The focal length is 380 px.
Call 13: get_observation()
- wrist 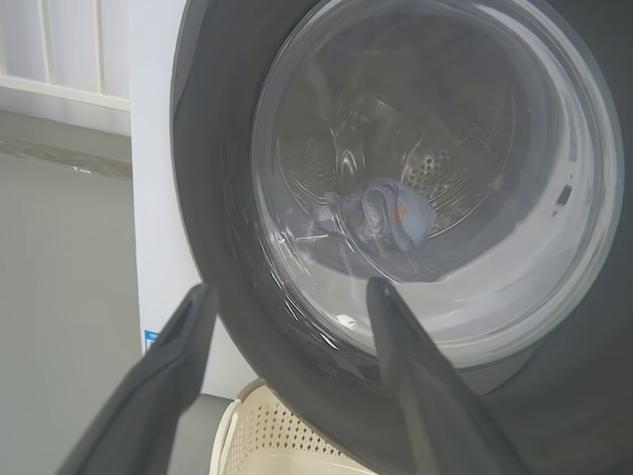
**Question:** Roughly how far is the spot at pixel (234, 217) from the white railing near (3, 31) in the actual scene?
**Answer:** approximately 1211 mm

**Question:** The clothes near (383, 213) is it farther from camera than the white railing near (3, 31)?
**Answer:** no

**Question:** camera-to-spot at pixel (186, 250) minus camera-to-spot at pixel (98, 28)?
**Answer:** approximately -536 mm

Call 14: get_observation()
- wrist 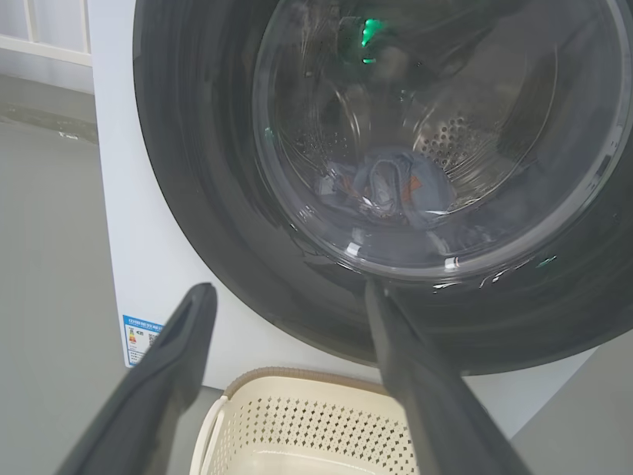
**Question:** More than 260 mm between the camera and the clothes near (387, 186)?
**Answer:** yes

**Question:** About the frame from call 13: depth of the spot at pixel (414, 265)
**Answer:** approximately 481 mm

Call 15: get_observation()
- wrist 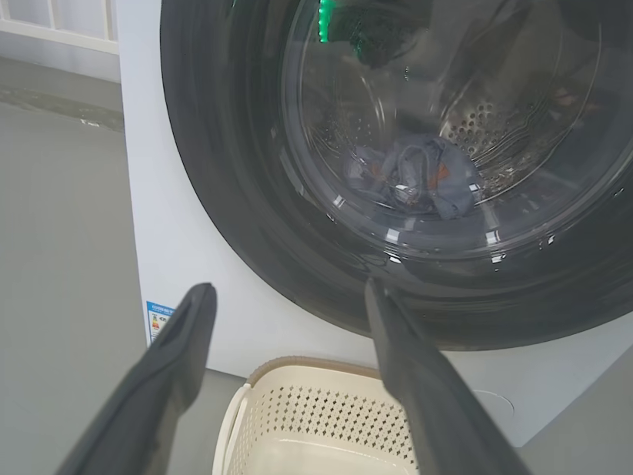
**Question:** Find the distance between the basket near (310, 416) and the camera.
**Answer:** approximately 507 mm

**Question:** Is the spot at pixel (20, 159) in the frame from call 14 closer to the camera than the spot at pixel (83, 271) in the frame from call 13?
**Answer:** no

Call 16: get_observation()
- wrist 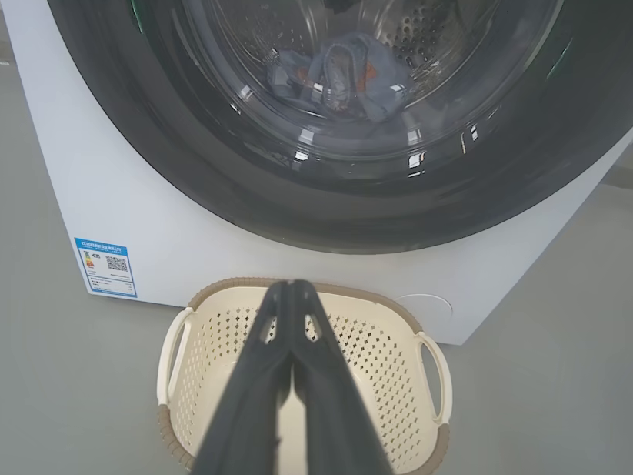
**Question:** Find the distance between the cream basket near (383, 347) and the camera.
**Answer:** approximately 506 mm

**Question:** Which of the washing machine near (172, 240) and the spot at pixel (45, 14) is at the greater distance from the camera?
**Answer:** the washing machine near (172, 240)

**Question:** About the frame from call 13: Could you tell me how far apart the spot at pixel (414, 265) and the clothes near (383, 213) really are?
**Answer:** approximately 78 mm

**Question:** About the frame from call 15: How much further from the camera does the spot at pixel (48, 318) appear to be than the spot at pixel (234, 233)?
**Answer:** approximately 207 mm

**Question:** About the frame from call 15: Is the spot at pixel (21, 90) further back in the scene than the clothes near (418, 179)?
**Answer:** yes

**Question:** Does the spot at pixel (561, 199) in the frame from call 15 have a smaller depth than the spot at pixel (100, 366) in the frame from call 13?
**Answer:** yes

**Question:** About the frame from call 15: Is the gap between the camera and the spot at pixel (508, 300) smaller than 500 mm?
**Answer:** yes

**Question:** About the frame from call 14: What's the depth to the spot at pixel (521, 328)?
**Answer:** approximately 363 mm

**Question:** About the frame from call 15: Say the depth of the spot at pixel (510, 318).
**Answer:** approximately 361 mm

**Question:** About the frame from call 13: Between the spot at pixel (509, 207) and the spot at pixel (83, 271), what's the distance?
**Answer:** approximately 816 mm

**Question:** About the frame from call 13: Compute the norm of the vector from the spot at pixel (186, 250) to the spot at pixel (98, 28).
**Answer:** approximately 928 mm

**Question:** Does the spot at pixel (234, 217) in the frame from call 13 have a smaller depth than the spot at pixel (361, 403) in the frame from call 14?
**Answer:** yes

